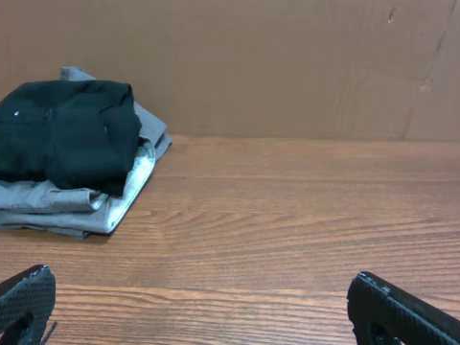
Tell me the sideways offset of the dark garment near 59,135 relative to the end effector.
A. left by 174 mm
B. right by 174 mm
A. left by 174 mm
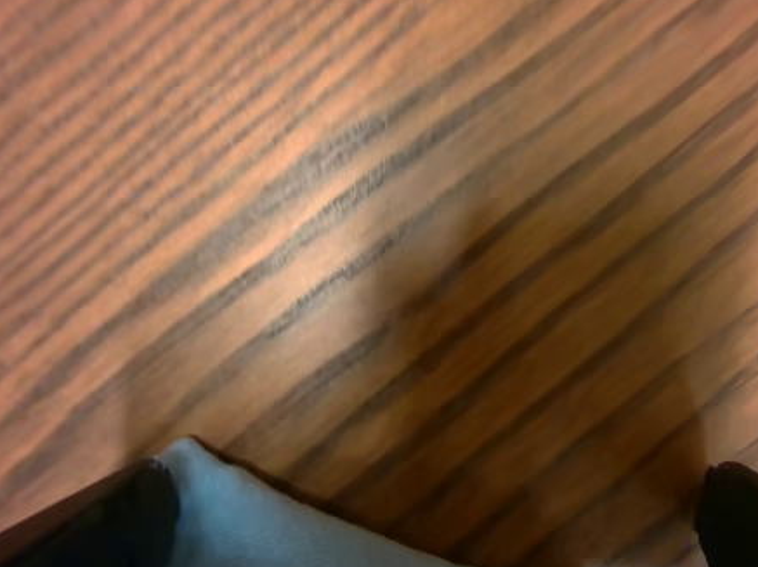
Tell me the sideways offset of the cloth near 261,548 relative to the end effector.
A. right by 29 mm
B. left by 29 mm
B. left by 29 mm
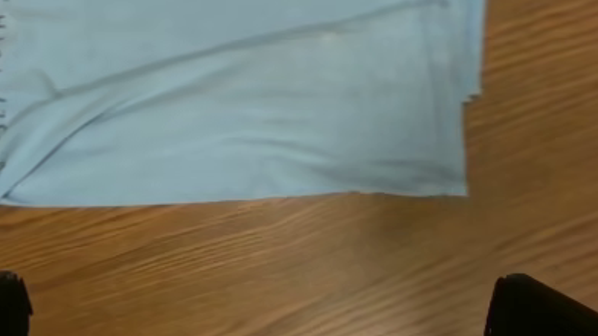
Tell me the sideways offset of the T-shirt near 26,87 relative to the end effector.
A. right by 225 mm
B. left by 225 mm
B. left by 225 mm
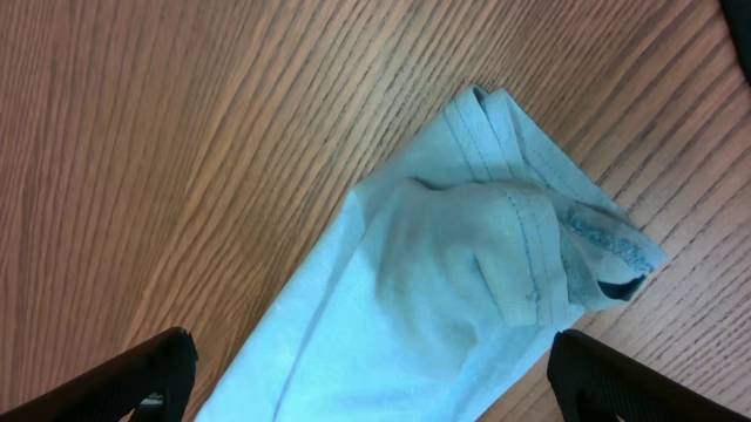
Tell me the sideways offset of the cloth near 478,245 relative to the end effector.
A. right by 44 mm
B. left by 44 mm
A. right by 44 mm
